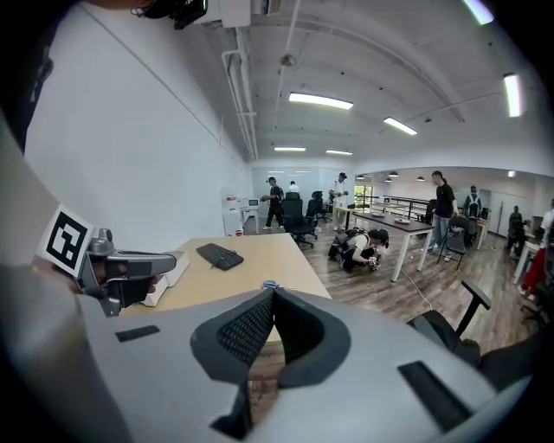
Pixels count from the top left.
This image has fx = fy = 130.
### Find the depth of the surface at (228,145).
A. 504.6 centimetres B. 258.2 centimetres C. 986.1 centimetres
B

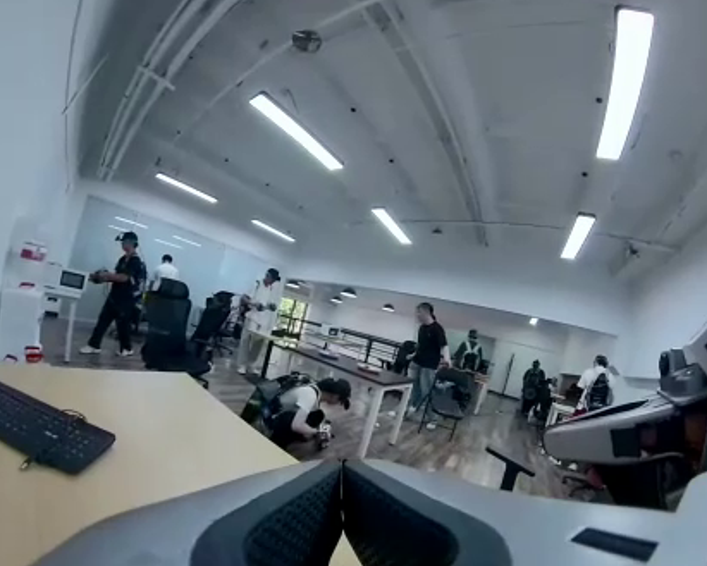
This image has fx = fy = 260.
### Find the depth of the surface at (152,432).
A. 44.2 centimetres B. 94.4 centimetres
A

